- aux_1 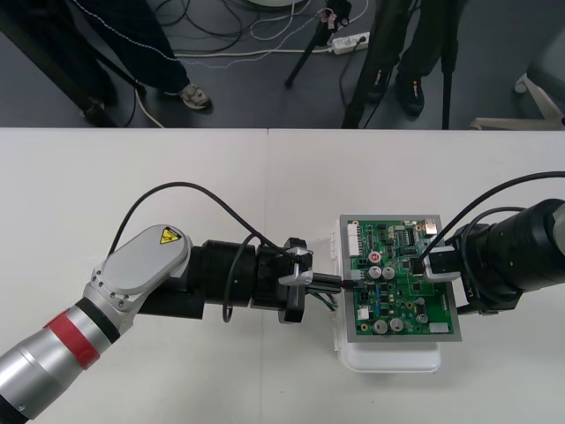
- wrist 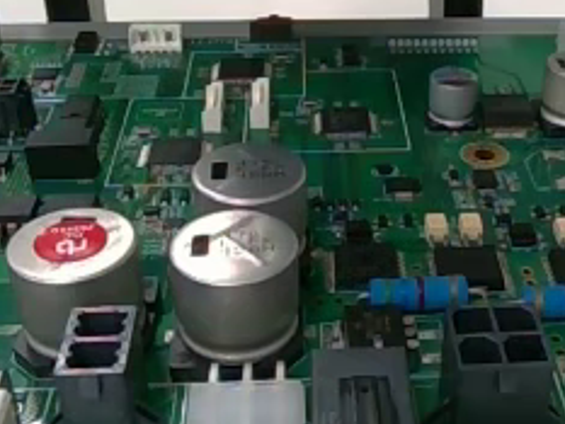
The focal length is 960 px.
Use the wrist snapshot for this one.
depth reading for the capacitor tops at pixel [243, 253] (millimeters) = 133
